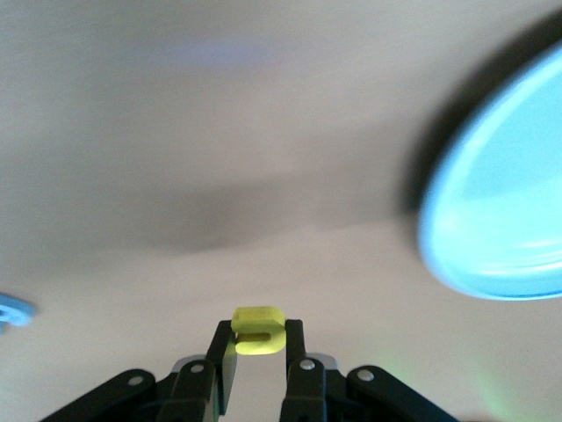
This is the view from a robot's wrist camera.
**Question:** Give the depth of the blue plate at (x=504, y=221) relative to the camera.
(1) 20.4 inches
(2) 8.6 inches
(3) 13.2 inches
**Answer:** 2

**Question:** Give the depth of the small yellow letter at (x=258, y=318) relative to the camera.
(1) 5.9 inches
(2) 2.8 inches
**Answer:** 1

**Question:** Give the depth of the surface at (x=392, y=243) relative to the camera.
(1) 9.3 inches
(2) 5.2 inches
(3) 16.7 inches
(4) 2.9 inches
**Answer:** 1

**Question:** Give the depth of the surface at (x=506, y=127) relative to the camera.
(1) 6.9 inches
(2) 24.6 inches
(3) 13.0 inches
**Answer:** 1

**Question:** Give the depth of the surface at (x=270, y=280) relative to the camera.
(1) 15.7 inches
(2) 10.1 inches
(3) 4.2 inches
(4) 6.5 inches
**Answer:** 2

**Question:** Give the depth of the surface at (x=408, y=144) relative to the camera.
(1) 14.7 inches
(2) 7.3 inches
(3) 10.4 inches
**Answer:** 2

